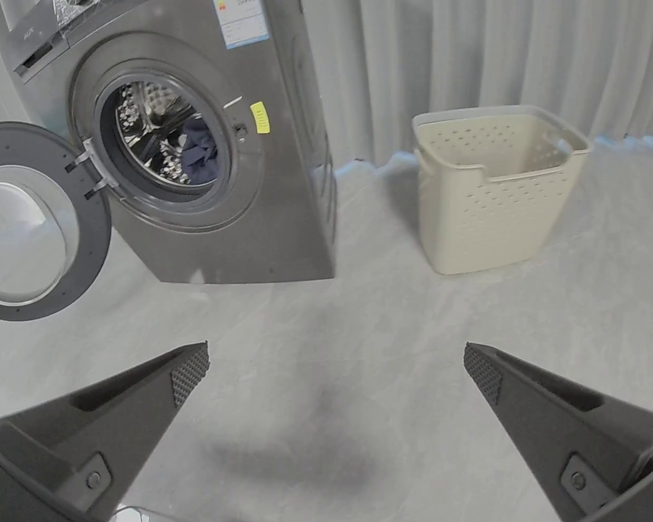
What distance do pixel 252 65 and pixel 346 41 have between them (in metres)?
0.60

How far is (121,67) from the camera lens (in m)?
0.33

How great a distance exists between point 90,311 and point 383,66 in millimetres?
1402

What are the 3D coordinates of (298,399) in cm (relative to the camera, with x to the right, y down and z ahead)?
(-6.3, 31.2, 59.8)

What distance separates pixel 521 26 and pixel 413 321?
1042 millimetres

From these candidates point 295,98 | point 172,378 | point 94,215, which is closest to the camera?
point 172,378

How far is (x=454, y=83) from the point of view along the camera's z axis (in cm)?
79.7

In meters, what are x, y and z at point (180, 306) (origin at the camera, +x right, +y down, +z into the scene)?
(-0.455, 0.156, 0.812)

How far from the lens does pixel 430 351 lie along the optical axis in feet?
1.99

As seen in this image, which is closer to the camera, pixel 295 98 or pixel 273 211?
pixel 295 98

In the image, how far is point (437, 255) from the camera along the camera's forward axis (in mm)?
669

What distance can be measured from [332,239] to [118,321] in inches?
30.61

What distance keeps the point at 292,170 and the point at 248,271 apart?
14.46 inches

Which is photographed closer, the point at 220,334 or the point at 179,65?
the point at 179,65

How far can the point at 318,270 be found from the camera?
738 mm

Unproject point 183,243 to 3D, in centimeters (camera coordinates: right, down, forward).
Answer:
(-38.2, -3.6, 68.7)

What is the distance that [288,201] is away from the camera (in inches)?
21.74

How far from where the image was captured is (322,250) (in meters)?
0.67

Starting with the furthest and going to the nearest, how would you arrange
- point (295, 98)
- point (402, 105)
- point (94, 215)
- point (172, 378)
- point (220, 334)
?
point (402, 105), point (220, 334), point (94, 215), point (295, 98), point (172, 378)

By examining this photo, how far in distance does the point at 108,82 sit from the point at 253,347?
673mm

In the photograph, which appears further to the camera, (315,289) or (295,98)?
(315,289)

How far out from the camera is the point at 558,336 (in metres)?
0.54

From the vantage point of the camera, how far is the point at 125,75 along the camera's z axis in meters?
0.34
